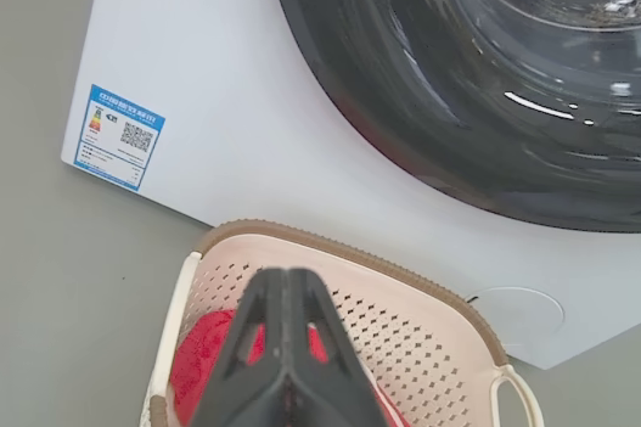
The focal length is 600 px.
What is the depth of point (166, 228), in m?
0.616
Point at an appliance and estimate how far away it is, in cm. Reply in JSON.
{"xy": [537, 31], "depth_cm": 42.1}
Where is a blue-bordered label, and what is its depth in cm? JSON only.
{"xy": [121, 125], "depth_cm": 56.0}
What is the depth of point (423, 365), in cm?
56.3
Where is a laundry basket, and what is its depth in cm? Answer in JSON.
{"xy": [423, 338], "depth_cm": 55.4}
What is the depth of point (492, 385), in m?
0.514
